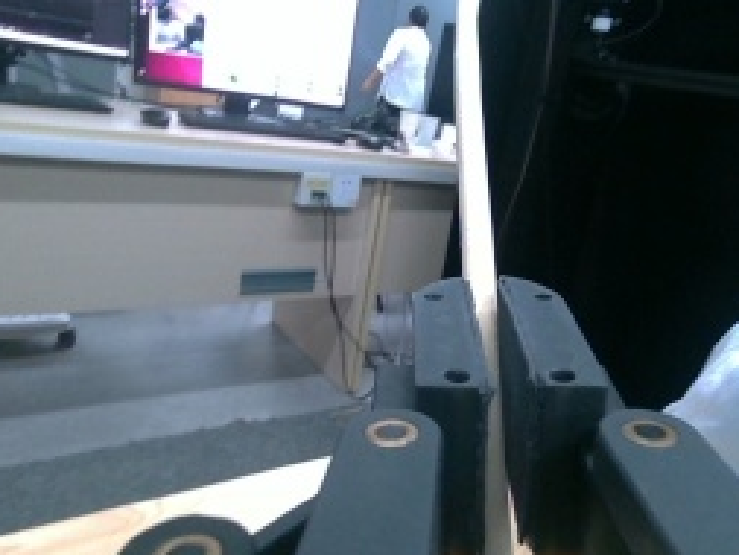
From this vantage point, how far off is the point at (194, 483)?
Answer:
The depth is 1.484 meters.
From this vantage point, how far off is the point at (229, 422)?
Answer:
The depth is 1.755 meters.
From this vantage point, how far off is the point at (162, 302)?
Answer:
The depth is 1.600 meters.
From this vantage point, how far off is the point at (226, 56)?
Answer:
The depth is 1.829 meters.
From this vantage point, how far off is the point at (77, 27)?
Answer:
The depth is 1.648 meters.
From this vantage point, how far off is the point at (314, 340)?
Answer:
The depth is 2.148 meters.
